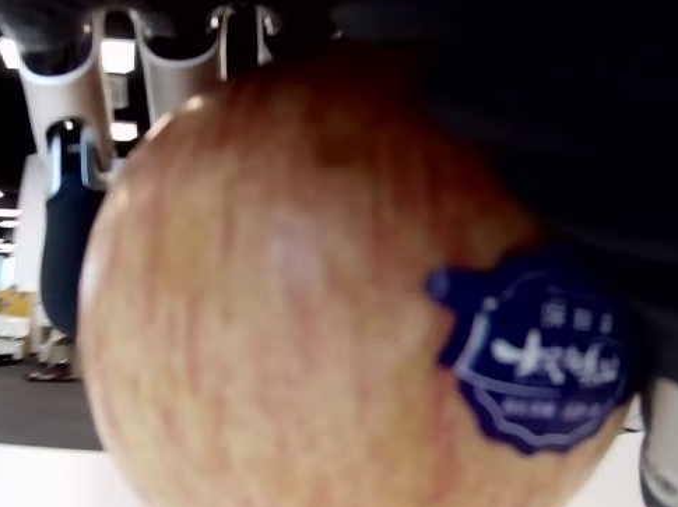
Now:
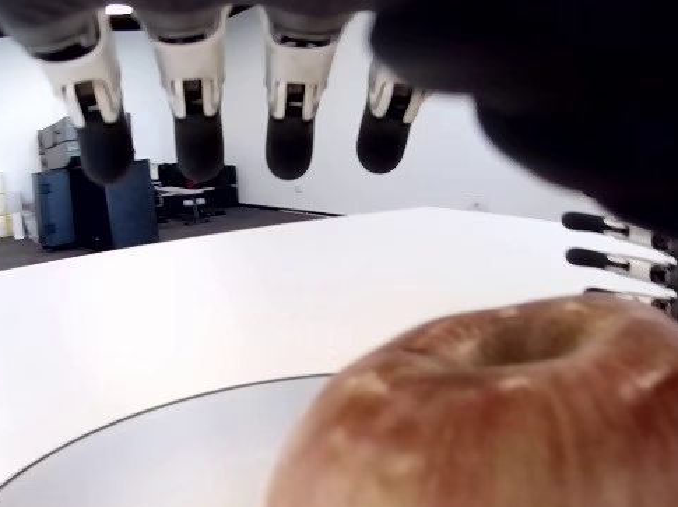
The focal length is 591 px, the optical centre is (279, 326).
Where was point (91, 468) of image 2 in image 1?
out of view
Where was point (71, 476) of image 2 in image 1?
out of view
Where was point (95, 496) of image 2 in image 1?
out of view
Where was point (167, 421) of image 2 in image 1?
out of view
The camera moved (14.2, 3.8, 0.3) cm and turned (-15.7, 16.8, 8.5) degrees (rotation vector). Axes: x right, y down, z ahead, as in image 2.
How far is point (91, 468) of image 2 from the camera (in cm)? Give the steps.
In image 1: out of view, so can't triangulate
Depth by eye ≈ 13.9 cm
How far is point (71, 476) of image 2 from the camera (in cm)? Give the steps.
In image 1: out of view, so can't triangulate
Depth by eye ≈ 13.4 cm
